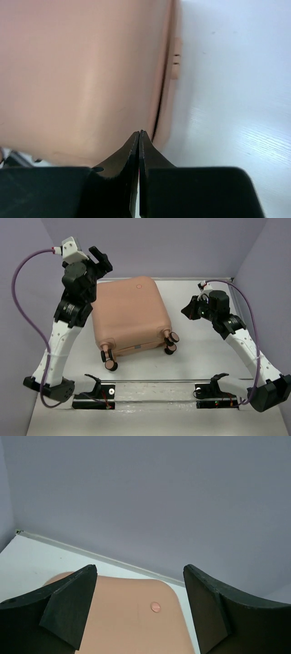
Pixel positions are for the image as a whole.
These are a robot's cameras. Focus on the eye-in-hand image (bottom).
Should the hand be moved left or right to match up with the luggage at (132, 617)?
A: left
B: right
-> A
